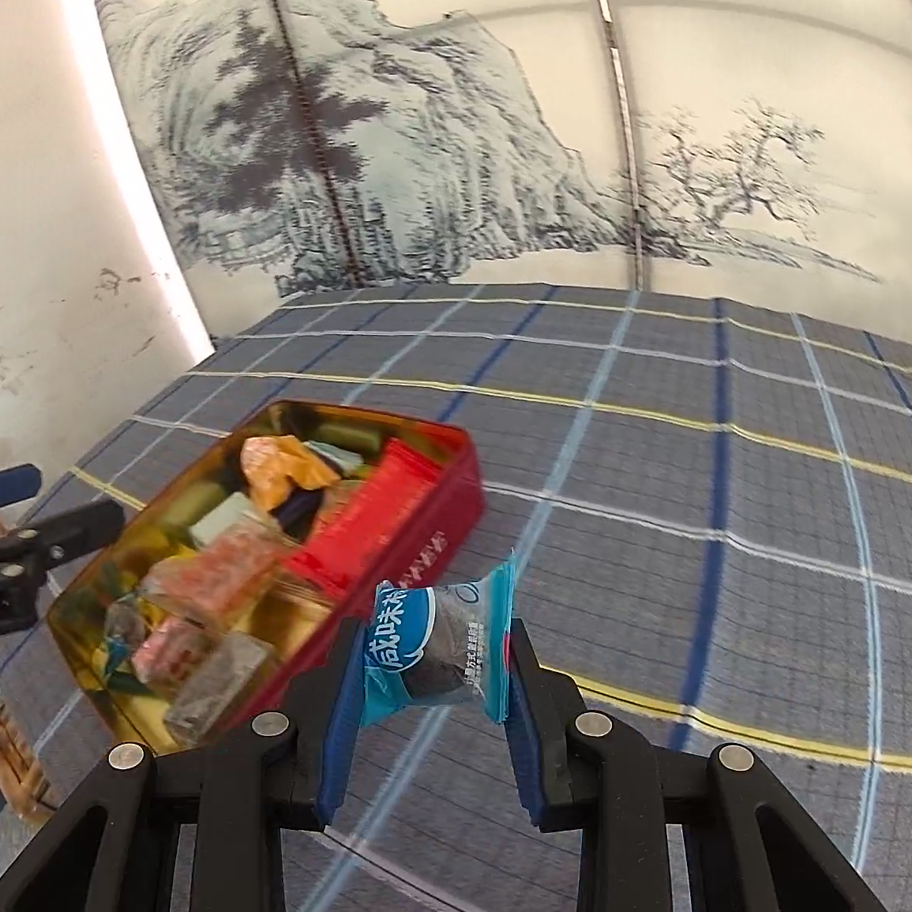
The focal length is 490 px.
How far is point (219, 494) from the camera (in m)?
0.328
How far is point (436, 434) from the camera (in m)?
0.282
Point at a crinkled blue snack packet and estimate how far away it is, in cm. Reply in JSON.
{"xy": [437, 645], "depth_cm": 10.4}
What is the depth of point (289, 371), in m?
0.521
